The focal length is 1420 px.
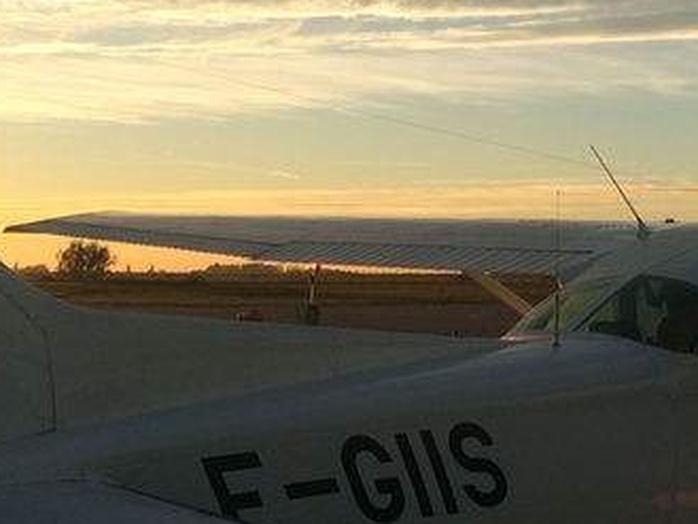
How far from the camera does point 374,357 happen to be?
5.89 m

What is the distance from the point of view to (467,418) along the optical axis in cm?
573

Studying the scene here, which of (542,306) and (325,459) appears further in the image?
(542,306)

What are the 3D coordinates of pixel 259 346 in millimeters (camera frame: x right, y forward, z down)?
(-343, 5573, 331)

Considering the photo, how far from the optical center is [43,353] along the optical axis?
5098mm

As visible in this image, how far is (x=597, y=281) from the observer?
23.6 ft

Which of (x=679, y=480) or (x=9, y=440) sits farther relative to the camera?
(x=679, y=480)

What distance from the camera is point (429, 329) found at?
29210mm

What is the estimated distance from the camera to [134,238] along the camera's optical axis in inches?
384

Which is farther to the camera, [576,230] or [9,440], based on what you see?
[576,230]

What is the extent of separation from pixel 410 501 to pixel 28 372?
155 centimetres

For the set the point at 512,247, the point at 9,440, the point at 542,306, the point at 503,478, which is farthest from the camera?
the point at 512,247

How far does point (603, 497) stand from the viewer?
20.3ft

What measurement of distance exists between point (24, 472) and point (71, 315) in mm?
677

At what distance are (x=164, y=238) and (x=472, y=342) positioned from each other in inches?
153

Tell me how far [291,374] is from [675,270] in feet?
7.75

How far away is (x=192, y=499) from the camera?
5029 mm

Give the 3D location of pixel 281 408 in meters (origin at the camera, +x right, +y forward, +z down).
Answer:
(-0.25, 5.37, 0.55)

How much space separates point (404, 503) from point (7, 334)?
5.39 ft

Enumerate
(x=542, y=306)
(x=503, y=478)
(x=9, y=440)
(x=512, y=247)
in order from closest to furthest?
(x=9, y=440)
(x=503, y=478)
(x=542, y=306)
(x=512, y=247)

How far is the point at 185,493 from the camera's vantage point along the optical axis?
16.5ft

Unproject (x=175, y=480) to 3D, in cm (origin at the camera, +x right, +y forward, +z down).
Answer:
(-60, 501, 76)

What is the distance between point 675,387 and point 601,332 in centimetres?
51
